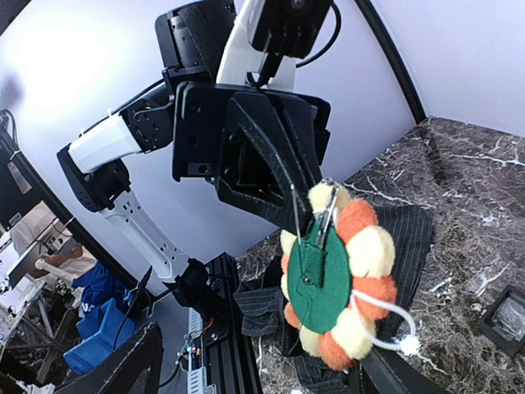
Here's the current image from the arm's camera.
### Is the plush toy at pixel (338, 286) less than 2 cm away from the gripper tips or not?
No.

